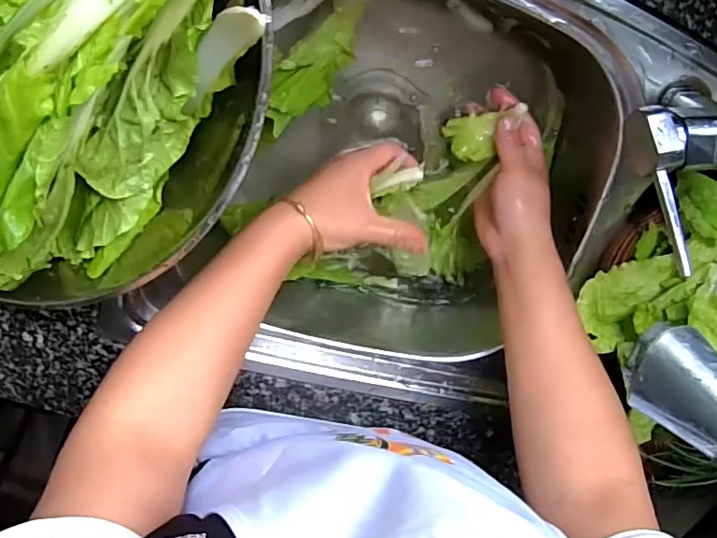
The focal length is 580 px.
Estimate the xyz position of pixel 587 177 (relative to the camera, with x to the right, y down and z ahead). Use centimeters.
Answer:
(20.4, -8.2, 48.0)

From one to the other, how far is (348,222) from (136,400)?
20.7cm

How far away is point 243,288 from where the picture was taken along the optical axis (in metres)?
0.397

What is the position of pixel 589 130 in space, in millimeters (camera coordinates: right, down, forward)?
(199, -120, 460)

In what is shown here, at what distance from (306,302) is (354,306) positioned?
0.047m

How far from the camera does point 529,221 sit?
1.431 ft

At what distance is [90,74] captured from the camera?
8.88 inches

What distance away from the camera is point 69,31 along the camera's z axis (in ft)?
0.710

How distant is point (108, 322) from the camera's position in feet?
1.445

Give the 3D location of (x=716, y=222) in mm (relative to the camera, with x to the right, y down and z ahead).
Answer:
(281, -38, 389)

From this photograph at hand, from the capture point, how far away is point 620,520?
316 mm

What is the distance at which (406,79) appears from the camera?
47.7cm

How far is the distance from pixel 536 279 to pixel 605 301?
0.069m

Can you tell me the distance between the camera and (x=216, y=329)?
0.373m

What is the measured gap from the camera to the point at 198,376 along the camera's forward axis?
0.355 m
